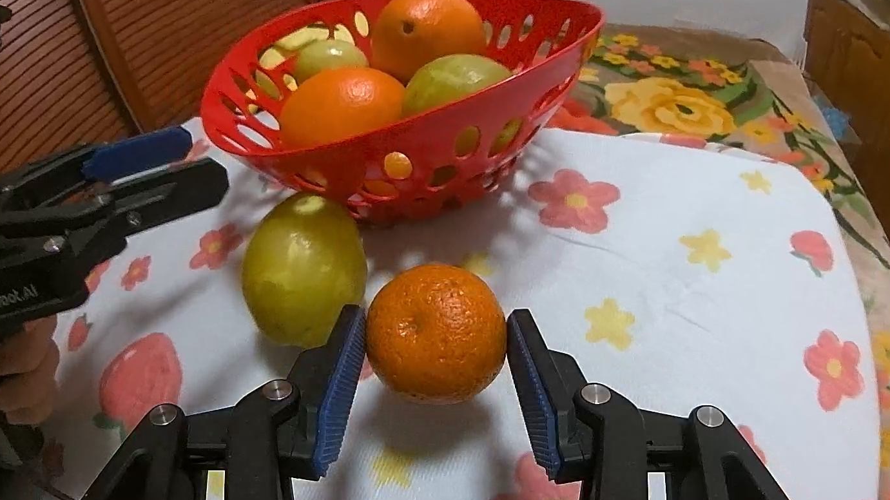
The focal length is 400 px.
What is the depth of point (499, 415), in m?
0.143
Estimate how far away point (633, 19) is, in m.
1.639
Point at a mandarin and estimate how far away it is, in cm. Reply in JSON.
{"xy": [436, 325], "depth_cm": 10.7}
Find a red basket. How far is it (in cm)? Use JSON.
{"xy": [543, 40], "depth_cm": 24.7}
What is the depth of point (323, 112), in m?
0.206
